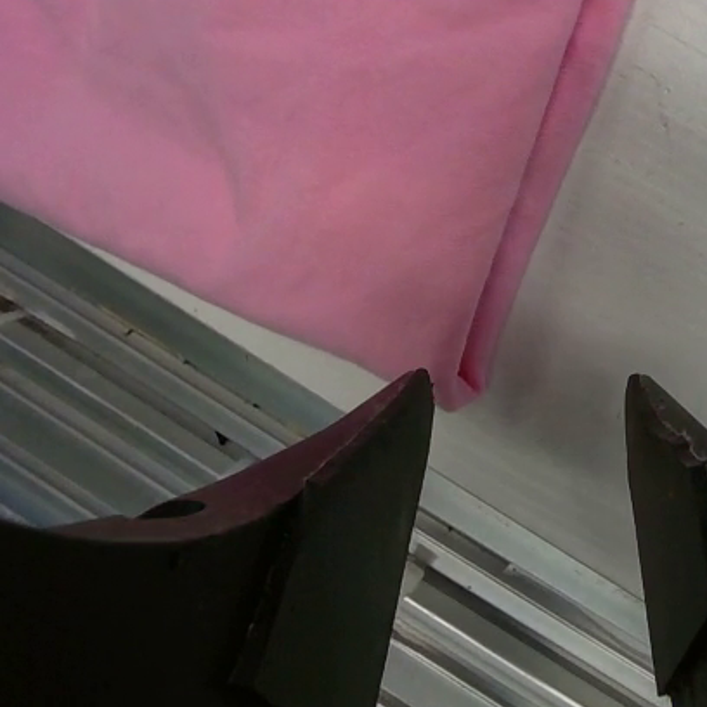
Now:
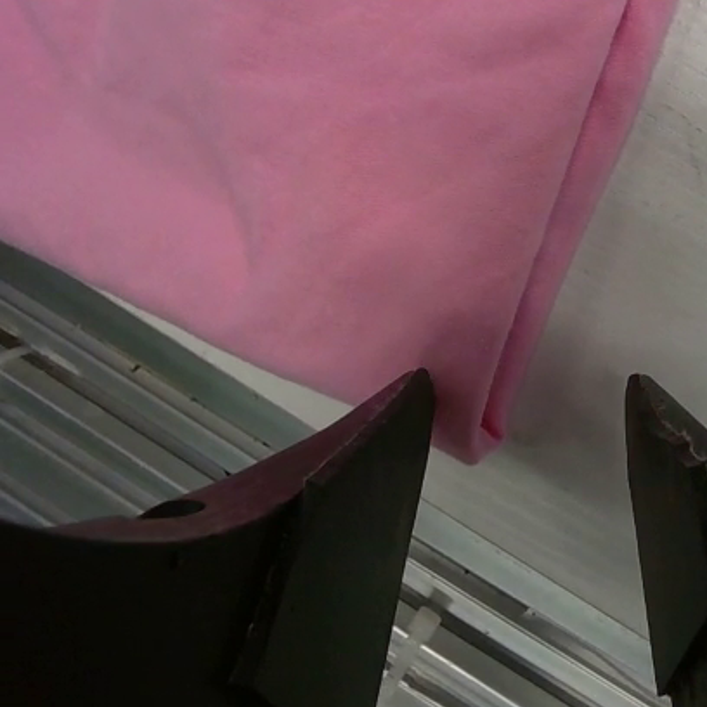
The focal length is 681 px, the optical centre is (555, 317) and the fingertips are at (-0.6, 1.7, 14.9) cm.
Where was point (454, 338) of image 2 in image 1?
[432, 288]
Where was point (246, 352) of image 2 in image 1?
[235, 306]
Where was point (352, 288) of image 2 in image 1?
[335, 241]
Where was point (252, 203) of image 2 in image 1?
[239, 159]
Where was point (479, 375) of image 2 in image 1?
[456, 324]
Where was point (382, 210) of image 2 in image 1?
[363, 163]
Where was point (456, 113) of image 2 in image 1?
[435, 69]
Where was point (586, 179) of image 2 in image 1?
[560, 134]
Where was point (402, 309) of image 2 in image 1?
[384, 259]
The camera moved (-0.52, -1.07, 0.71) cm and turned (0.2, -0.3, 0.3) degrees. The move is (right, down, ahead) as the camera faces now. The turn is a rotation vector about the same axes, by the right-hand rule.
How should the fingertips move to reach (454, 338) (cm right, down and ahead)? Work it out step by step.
Same point in image 1: (432, 288)
Lens distortion: small
With the camera's turn undone = (432, 288) rotated by (-0.2, 0.3, -0.3) degrees = (436, 291)
Shift in y = 291 - 338 = -47 px
Pixels from centre = 291 - 317 = -26 px
Depth = (focal length * move down - pixels from centre * move ahead) / shift = (681 * (-1.07) - (-26) * 0.71) / (-47) = (-728.67 - (-18.46)) / (-47) = -710.21 / (-47) = 15.1 cm
Right of the camera = (x - centre x) * depth / focal length = (454 - 555) * 15.1 / 681 = -2.2 cm
Down from the camera = (y - centre y) * depth / focal length = (338 - 317) * 15.1 / 681 = 0.5 cm
From the fingertips = (right, down, depth) - fingertips = (-2.2, 0.5, 15.1) - (-0.6, 1.7, 14.9) = (-1.6, -1.2, 0.2) cm
Between the fingers? maybe
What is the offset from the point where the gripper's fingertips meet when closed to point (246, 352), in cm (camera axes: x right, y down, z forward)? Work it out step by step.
Same point in image 1: (235, 306)
Lens distortion: small
With the camera's turn undone = (235, 306) rotated by (-0.2, 0.3, -0.3) degrees = (239, 310)
Shift in y = 310 - 352 = -42 px
Pixels from centre = 310 - 317 = -7 px
Depth = (focal length * move down - pixels from centre * move ahead) / shift = (681 * (-1.07) - (-7) * 0.71) / (-42) = (-728.67 - (-4.97)) / (-42) = -723.7 / (-42) = 17.2 cm
Right of the camera = (x - centre x) * depth / focal length = (246 - 555) * 17.2 / 681 = -7.8 cm
Down from the camera = (y - centre y) * depth / focal length = (352 - 317) * 17.2 / 681 = 0.9 cm
From the fingertips = (right, down, depth) - fingertips = (-7.8, 0.9, 17.2) - (-0.6, 1.7, 14.9) = (-7.2, -0.8, 2.3) cm
Between the fingers? no
